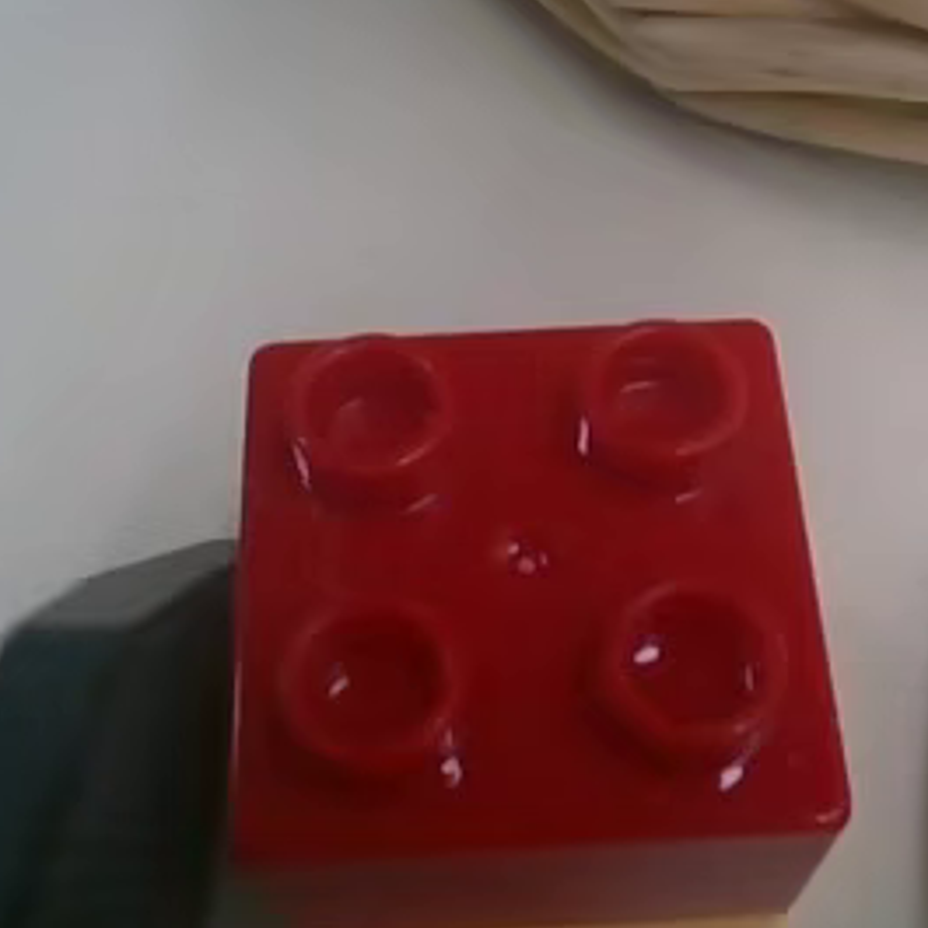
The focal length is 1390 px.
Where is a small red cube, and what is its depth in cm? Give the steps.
Position in the image: (527, 607)
Opposite edges: (237, 658), (821, 628)
Size in the image = √((821 - 237)² + (658 - 628)²) = 585 px
Real size ≈ 3.3 cm
Depth = focal length × real size / size in the image = 1390 × 3.3 / 585 = 7.8 cm
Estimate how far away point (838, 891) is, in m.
0.09
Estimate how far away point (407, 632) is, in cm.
7.5
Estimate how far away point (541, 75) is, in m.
0.13
